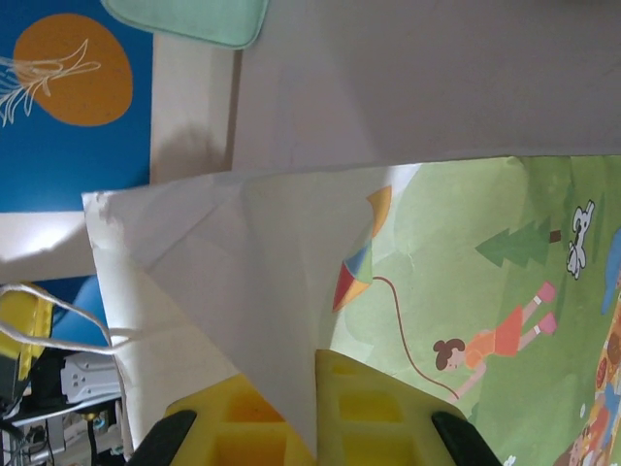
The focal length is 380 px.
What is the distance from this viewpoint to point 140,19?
49.9 centimetres

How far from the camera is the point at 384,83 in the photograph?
393 millimetres

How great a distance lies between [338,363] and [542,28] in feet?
0.988

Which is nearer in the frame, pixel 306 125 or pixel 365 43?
pixel 365 43

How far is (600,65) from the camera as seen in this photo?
243 mm

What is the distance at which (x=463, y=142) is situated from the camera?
0.324 metres

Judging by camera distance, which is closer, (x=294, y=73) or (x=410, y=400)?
(x=410, y=400)

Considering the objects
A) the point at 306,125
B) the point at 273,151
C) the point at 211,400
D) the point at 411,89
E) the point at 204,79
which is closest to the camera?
the point at 211,400

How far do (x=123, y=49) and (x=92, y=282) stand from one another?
15.98 inches

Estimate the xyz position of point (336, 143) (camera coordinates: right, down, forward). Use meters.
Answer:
(0.033, -0.108, 0.460)

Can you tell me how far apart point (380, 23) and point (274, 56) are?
0.218 metres

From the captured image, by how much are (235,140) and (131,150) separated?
181 millimetres

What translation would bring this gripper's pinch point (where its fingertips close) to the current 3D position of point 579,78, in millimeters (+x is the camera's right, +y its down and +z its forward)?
(180, -137, 159)

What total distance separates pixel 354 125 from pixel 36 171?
508 mm

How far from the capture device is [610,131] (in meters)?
0.240

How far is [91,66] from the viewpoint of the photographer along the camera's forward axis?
1.949 feet

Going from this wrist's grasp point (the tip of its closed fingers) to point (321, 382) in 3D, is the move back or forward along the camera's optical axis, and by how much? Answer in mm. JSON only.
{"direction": "back", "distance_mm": 20}

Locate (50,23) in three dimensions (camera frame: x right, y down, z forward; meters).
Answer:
(-0.375, -0.305, 0.550)

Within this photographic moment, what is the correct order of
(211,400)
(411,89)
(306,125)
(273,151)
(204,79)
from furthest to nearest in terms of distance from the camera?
(204,79) > (273,151) > (306,125) > (411,89) > (211,400)

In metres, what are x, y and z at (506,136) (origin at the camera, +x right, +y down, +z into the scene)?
(0.154, -0.075, 0.295)

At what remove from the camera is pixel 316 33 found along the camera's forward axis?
0.477 meters

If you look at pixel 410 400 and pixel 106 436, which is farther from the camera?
pixel 106 436

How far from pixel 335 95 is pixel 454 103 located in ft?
0.549

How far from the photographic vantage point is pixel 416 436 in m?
0.058

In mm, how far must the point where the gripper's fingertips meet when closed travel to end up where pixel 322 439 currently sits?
37

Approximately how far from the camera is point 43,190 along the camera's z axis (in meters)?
0.608

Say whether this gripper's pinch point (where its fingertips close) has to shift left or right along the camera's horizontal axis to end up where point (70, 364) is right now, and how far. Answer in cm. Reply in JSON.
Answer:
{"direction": "left", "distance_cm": 33.3}
